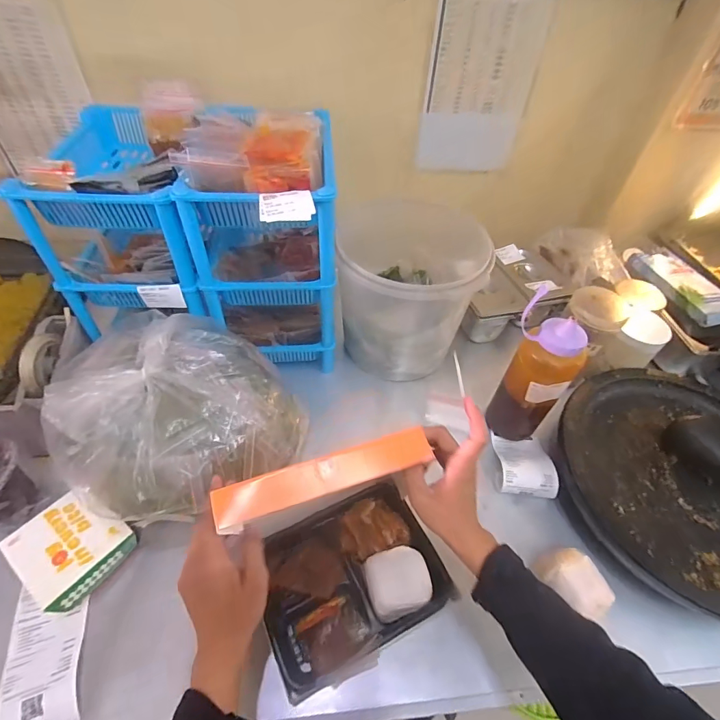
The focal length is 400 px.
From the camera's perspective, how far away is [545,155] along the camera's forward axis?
2.920 ft

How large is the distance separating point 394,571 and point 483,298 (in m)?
0.514

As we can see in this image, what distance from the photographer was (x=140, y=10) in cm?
72.4

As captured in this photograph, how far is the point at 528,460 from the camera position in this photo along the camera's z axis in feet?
1.992

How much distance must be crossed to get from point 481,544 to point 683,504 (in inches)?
14.53

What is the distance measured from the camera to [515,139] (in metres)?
0.874

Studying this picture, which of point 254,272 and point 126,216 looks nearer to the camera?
point 126,216

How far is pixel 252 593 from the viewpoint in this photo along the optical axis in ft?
1.189

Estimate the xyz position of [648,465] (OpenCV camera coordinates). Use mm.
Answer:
(433, 159, 608)

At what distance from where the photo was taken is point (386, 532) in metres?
0.528

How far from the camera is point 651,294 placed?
0.742m

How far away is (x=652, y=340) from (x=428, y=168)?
1.841ft

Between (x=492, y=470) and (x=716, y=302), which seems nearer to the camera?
(x=492, y=470)

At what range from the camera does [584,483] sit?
21.56 inches

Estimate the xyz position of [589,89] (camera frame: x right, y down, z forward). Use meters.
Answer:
(0.458, -0.539, 0.806)

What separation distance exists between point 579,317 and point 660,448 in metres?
0.240

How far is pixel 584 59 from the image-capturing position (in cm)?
77.3

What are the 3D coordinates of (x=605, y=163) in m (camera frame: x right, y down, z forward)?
(0.532, -0.427, 0.877)

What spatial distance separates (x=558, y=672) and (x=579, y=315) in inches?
18.89

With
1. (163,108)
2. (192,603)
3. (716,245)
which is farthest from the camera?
(716,245)

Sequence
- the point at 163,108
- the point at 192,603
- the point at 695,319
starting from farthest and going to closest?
the point at 695,319 → the point at 163,108 → the point at 192,603

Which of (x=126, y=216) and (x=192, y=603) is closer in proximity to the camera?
(x=192, y=603)

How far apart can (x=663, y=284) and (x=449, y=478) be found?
2.199 ft
